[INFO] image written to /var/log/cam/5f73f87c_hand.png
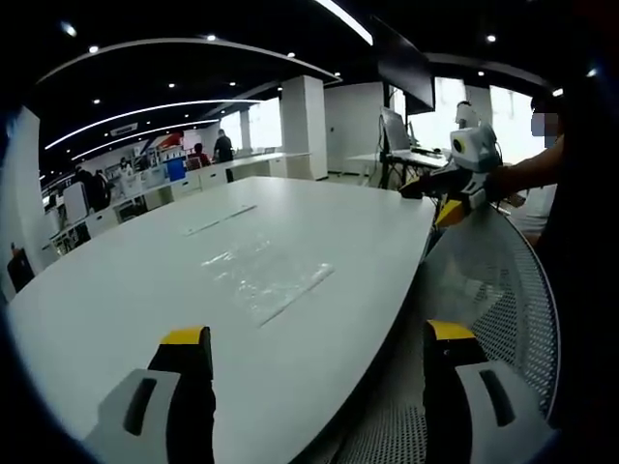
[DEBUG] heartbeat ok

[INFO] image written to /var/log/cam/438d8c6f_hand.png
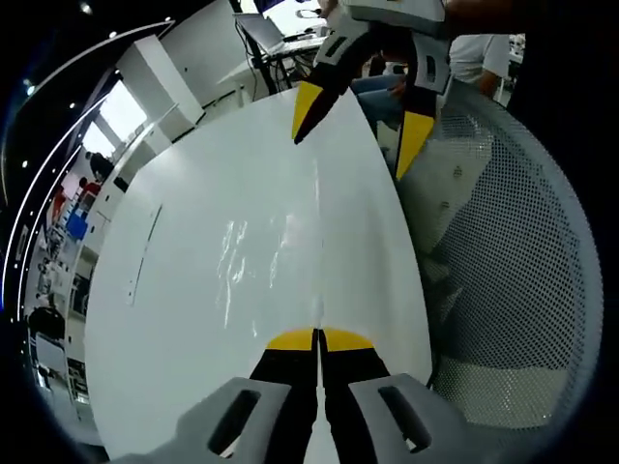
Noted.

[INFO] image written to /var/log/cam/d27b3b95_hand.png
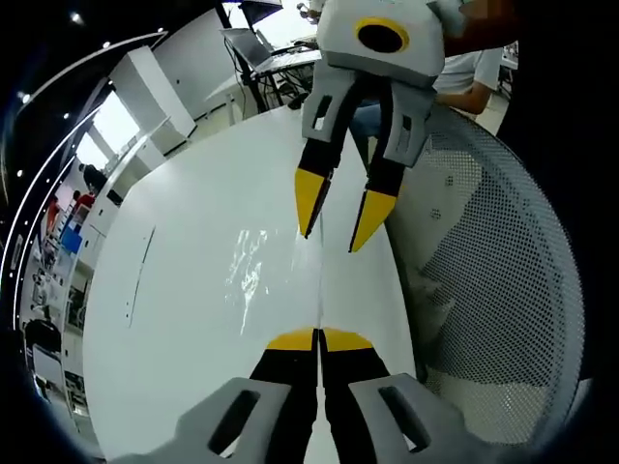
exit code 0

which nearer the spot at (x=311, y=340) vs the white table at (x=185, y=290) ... spot at (x=311, y=340)
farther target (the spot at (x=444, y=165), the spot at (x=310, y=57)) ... spot at (x=310, y=57)
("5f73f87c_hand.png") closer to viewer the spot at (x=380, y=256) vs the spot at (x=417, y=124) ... spot at (x=380, y=256)
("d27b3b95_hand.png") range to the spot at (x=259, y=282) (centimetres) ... 28.9
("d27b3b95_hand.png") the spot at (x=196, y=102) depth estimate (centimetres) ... 338.6
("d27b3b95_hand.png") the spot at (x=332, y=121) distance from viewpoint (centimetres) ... 12.8
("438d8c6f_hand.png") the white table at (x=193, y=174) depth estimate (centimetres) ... 48.7
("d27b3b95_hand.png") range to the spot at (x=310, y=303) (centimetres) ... 25.4
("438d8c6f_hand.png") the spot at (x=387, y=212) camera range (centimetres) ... 26.4
